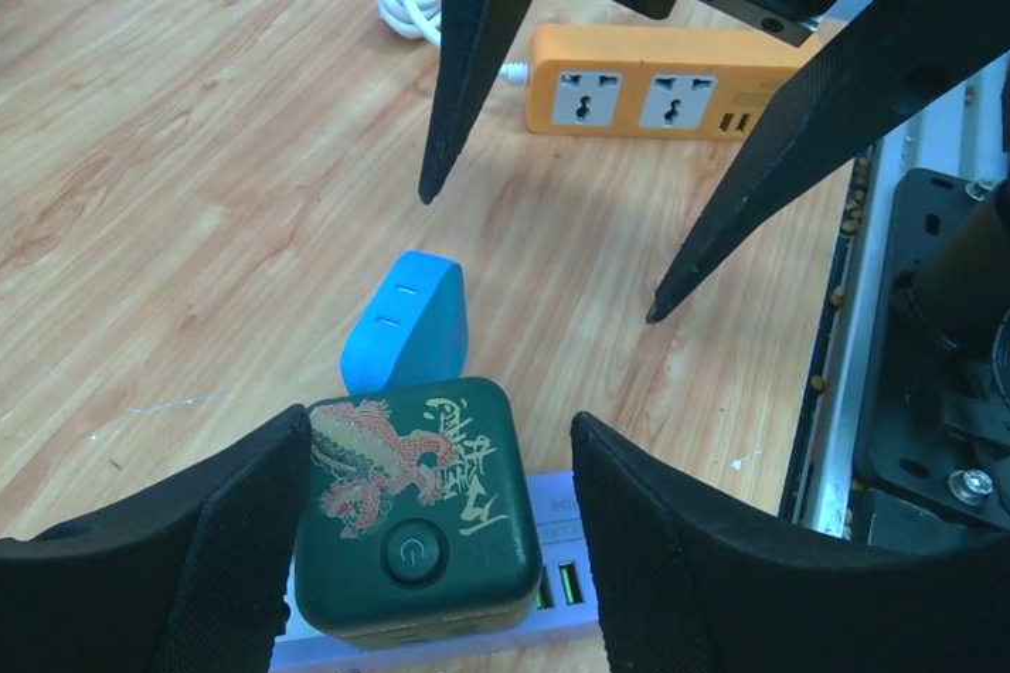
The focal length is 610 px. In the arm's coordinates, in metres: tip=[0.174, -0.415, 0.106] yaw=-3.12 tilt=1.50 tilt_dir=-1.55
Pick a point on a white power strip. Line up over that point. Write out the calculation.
White power strip: pixel (312, 655)
Spot straight below the gripper: (442, 424)
Error right in the image ≈ -0.039 m
Error up in the image ≈ -0.041 m
Image right, in the arm's axes = (cos(yaw), sin(yaw)) = (cos(-3.12), sin(-3.12)) = (-1.000, -0.022)
Image up, in the arm's axes = (-sin(yaw), cos(yaw)) = (0.022, -1.000)
Move = error right * image right + error up * image up = -0.039 * (-1.000, -0.022) + (-0.041) * (0.022, -1.000) = (0.038, 0.042) m
Goal = tip + move = (0.174, -0.415) + (0.038, 0.042) = (0.212, -0.373) m
Distance to move = sqrt(0.038^2 + 0.042^2) = 0.057 m
Already lined up (within 0.02 m)? 0.057 >= 0.02, so no
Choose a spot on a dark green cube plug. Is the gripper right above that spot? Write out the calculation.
Dark green cube plug: pixel (415, 558)
Spot straight below the gripper: (442, 424)
Error right in the image ≈ -0.005 m
Error up in the image ≈ -0.032 m
Image right, in the arm's axes = (cos(yaw), sin(yaw)) = (cos(-3.12), sin(-3.12)) = (-1.000, -0.022)
Image up, in the arm's axes = (-sin(yaw), cos(yaw)) = (0.022, -1.000)
Move = error right * image right + error up * image up = -0.005 * (-1.000, -0.022) + (-0.032) * (0.022, -1.000) = (0.004, 0.032) m
Goal = tip + move = (0.174, -0.415) + (0.004, 0.032) = (0.178, -0.383) m
Distance to move = sqrt(0.004^2 + 0.032^2) = 0.032 m
Lined up (within 0.02 m)? 0.032 >= 0.02, so no
